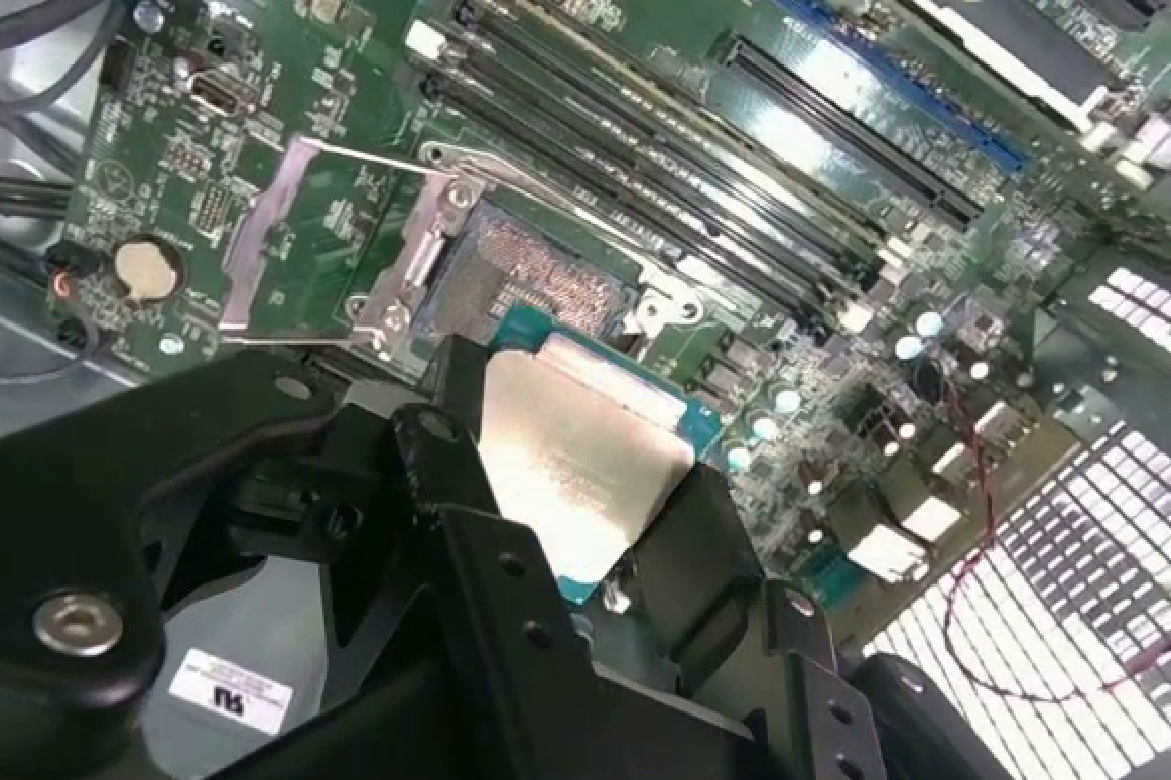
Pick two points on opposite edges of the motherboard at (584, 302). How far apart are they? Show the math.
Actual size ~ 33.4 cm
Opposite edges: (57, 302), (1093, 302)
Size in pixels = 1093 - 57 = 1036 px
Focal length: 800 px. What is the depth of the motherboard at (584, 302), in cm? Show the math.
Depth = focal length * actual size / size in pixels = 800 * 33.4 / 1036 = 25.8 cm
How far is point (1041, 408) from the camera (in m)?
0.26
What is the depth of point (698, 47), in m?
0.22
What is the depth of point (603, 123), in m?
0.23
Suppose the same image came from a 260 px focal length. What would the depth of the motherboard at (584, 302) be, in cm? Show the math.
Depth = focal length * actual size / size in pixels = 260 * 33.4 / 1036 = 8.4 cm
